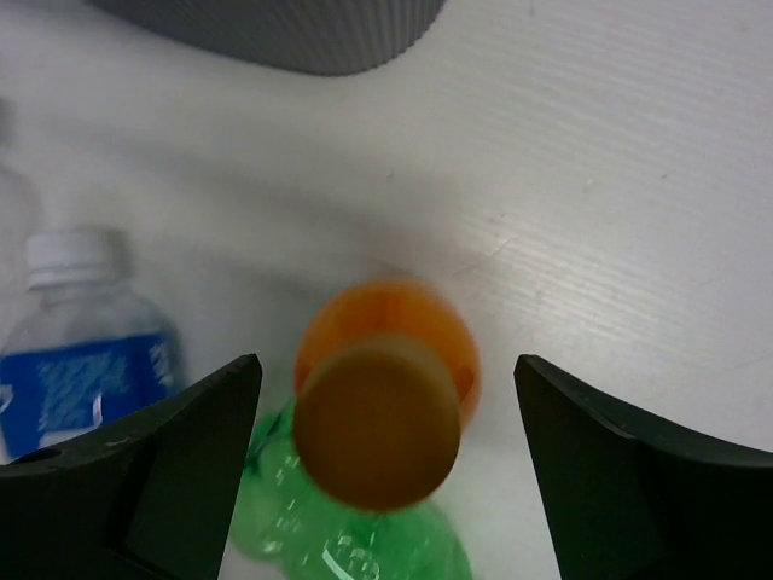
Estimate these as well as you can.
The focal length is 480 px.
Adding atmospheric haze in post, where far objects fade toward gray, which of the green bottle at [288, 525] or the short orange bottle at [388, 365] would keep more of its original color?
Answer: the short orange bottle
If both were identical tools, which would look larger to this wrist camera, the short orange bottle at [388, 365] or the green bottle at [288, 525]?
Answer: the short orange bottle
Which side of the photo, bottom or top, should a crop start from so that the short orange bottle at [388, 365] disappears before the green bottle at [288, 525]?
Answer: top
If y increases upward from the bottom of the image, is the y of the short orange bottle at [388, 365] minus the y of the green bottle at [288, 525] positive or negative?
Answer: positive
